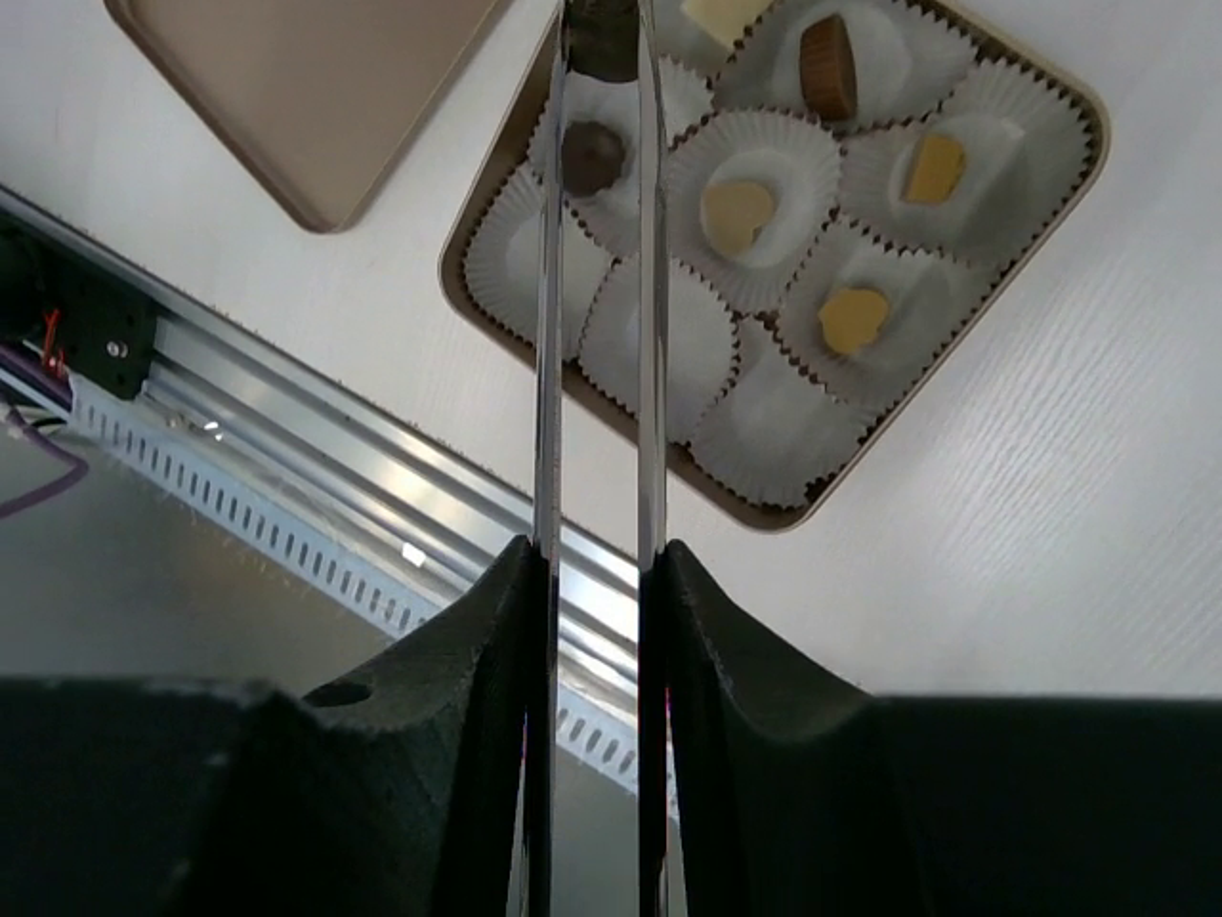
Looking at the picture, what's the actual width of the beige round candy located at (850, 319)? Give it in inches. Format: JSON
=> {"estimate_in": 1.0}
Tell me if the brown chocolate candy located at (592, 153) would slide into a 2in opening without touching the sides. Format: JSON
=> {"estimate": true}
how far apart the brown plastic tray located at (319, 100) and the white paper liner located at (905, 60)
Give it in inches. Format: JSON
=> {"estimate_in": 10.7}
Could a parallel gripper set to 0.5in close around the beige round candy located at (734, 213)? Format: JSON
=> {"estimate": false}
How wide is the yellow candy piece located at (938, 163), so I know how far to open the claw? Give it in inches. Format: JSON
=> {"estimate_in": 0.7}
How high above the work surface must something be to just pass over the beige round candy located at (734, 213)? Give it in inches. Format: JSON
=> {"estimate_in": 0.9}
